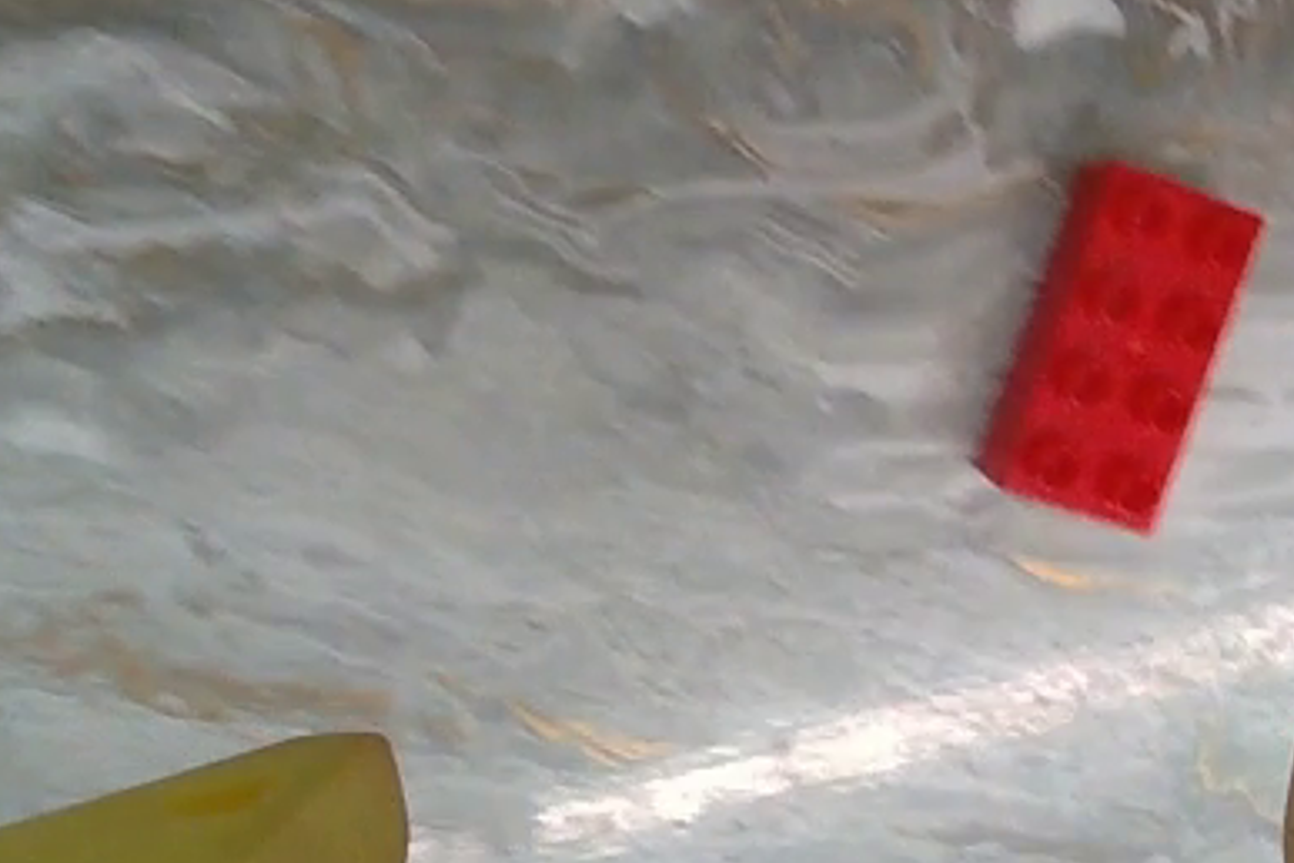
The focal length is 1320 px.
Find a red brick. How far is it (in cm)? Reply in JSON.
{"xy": [1121, 346], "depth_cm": 24.1}
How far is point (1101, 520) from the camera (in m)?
0.243
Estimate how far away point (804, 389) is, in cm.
25.2
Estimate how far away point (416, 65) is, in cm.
23.6
